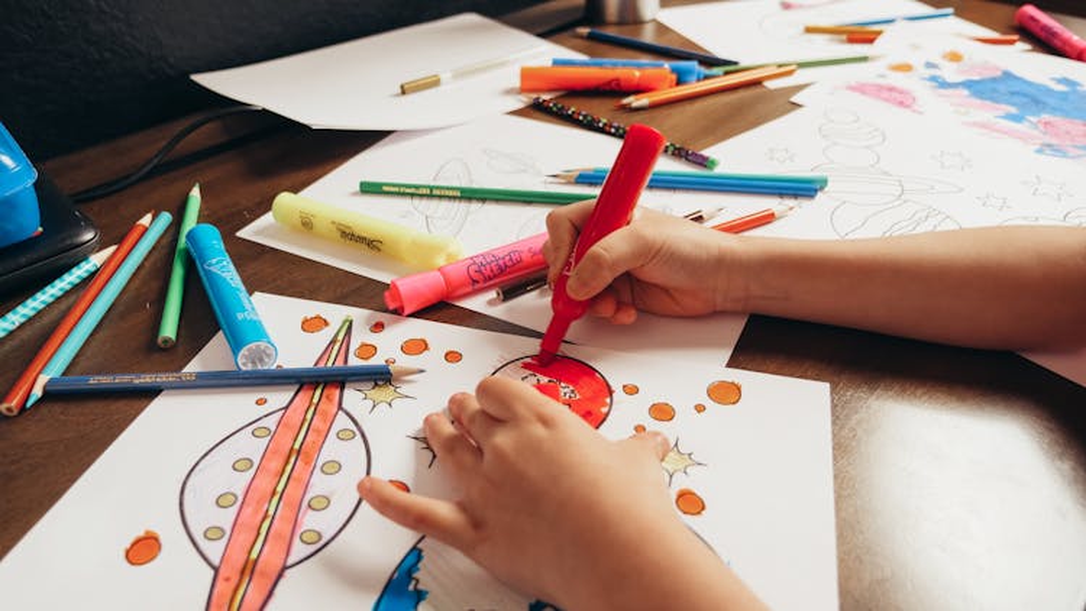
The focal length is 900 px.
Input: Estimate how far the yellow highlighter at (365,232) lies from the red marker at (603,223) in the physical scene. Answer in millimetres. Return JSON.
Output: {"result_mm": 134}
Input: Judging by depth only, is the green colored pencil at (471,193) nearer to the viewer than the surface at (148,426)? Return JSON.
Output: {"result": false}
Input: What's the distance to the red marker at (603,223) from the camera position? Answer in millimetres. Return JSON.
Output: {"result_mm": 427}
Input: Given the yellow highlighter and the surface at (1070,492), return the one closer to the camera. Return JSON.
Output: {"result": "surface at (1070,492)"}
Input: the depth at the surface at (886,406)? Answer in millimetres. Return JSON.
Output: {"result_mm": 386}
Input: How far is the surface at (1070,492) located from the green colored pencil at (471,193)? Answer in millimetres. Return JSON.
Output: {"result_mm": 330}
